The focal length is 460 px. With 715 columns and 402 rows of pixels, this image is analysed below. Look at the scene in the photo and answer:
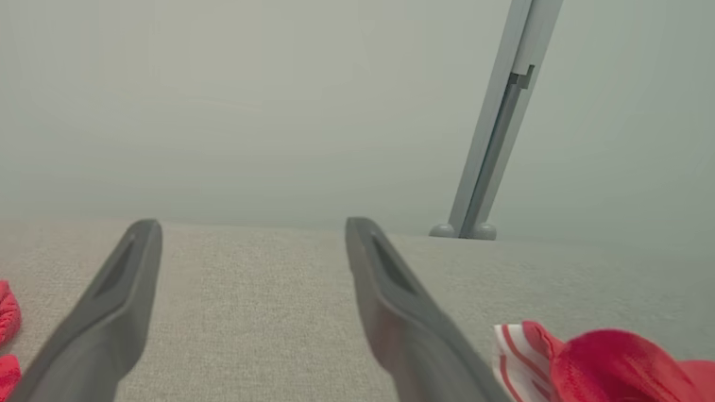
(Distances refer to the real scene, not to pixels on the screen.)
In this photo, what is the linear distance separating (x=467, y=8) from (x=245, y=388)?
0.595 metres

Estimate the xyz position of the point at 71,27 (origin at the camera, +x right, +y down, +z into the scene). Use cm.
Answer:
(-37.3, -23.1, 54.6)

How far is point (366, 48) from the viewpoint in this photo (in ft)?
2.165

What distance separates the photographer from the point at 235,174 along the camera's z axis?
694mm

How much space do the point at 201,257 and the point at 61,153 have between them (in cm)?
40.1

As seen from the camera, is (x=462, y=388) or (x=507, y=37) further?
(x=507, y=37)

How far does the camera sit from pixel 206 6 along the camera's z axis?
0.582 metres

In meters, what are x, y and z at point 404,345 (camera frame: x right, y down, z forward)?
(0.007, 0.024, 0.078)

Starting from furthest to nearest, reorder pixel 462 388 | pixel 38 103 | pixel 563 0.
pixel 563 0 → pixel 38 103 → pixel 462 388

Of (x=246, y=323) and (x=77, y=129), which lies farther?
(x=77, y=129)

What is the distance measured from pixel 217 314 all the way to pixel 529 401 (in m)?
0.196

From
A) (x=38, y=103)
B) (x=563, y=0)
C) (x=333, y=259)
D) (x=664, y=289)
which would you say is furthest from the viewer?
(x=563, y=0)

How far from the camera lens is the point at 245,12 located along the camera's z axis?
598mm

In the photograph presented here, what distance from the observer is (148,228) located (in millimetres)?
91

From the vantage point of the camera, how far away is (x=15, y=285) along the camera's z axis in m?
0.301

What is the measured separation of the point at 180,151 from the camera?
65.7 cm

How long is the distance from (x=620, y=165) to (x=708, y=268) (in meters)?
0.342

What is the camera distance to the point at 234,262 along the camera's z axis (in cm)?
37.9

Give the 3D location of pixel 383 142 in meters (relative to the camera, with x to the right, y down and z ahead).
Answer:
(0.036, -0.089, 0.731)

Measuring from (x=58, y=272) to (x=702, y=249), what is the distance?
41.24 inches

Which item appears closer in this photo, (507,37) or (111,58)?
(111,58)

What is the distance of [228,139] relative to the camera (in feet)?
2.190

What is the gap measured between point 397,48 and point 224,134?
10.79 inches
